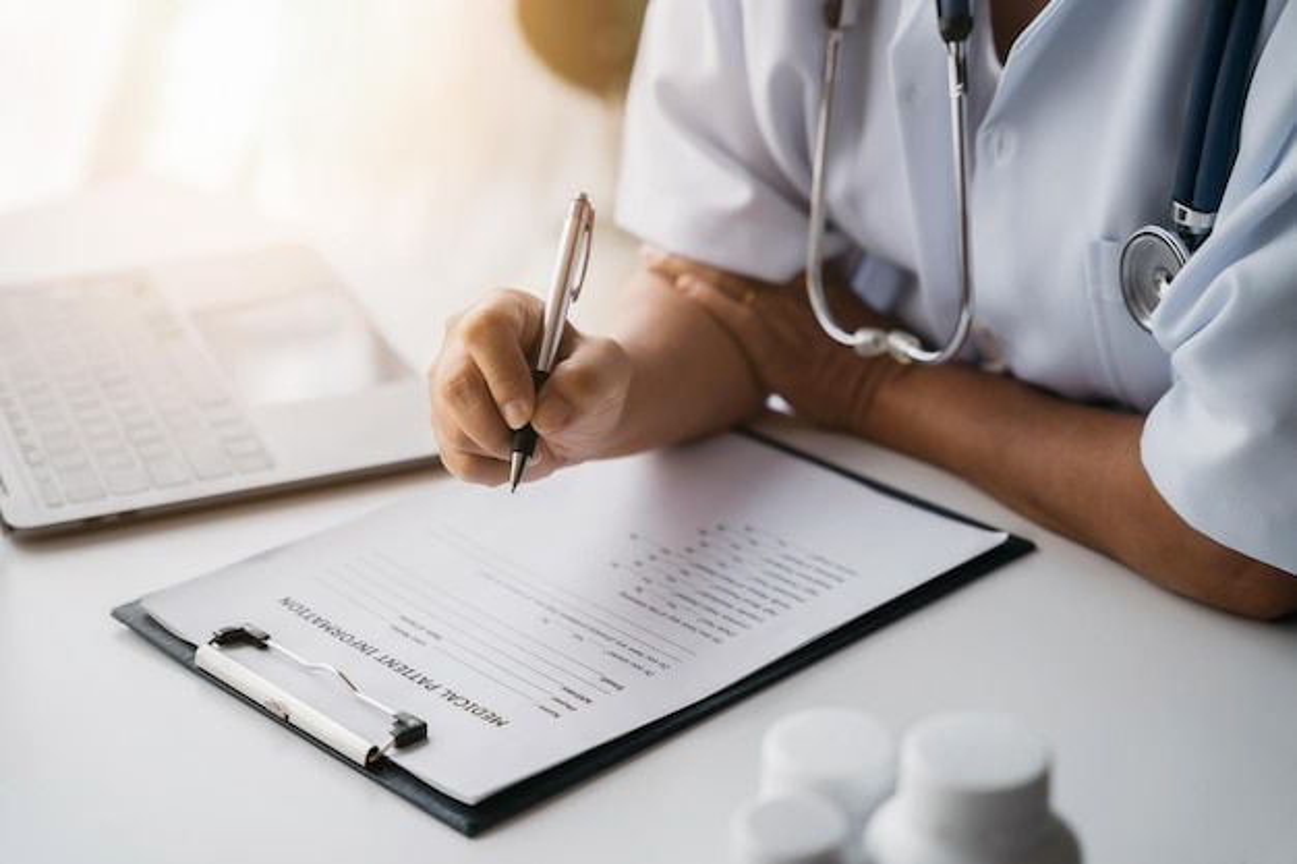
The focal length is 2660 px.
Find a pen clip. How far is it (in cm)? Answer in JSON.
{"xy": [583, 241], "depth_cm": 111.8}
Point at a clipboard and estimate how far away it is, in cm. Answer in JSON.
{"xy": [616, 744], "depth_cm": 100.3}
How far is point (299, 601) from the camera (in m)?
1.092
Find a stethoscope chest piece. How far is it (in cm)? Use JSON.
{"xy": [1150, 270], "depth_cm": 111.3}
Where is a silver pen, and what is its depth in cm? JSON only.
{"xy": [556, 313], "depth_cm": 109.9}
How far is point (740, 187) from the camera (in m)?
1.275
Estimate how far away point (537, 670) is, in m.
1.042
